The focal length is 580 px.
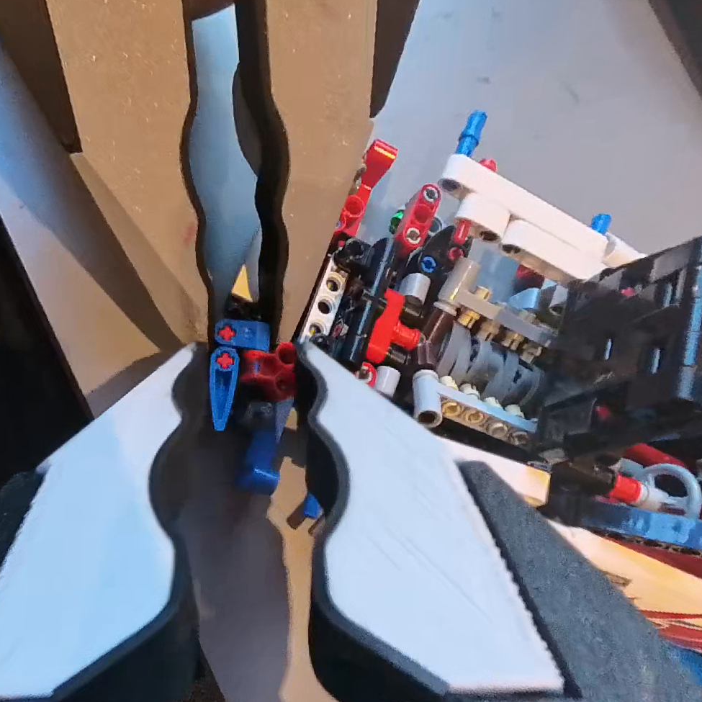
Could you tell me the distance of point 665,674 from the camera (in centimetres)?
6.8

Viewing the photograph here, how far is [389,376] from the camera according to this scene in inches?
6.85

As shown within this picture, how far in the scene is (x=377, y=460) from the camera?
0.322 feet

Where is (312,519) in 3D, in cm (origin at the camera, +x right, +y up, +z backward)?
(-1.3, -5.4, -17.9)

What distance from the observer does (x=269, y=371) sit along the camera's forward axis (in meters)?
0.158

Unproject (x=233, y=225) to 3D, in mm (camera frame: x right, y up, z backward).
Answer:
(-41, 41, -196)

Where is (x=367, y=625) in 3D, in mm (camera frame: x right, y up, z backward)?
(2, -33, -68)

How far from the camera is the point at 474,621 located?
0.071 meters

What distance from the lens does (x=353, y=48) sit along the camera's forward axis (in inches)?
5.21

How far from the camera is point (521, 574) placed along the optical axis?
0.079 m

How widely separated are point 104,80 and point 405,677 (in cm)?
11.6

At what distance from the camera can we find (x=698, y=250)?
14.2 cm

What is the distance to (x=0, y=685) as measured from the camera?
54mm
